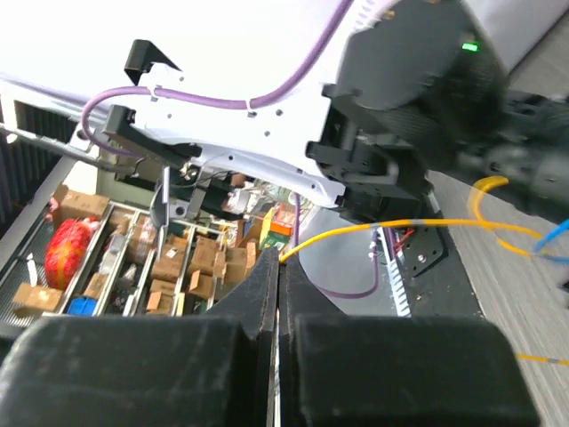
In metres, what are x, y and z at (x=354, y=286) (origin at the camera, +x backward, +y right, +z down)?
(-0.632, 0.124, 0.132)

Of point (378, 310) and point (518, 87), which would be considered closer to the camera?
point (518, 87)

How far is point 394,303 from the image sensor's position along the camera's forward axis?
51.6cm

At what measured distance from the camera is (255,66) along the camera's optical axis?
2.193ft

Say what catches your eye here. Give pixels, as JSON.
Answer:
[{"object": "orange-yellow cable", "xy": [396, 223]}]

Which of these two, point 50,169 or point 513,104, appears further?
point 50,169

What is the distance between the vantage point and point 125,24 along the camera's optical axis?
0.611m

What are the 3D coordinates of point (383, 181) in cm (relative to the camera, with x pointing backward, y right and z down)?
(-23.6, 6.6, -2.1)

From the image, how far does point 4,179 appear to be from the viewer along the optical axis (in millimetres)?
2886

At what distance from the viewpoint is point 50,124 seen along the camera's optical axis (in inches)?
117.77

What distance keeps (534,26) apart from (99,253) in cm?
372.3

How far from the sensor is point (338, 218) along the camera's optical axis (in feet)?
2.529

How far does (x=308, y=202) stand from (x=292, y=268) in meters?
0.855

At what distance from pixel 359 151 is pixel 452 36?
11.3cm

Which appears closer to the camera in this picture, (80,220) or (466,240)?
(466,240)

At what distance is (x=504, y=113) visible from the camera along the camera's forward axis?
17.1 centimetres

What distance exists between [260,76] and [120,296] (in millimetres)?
3211

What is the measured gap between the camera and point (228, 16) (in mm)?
607
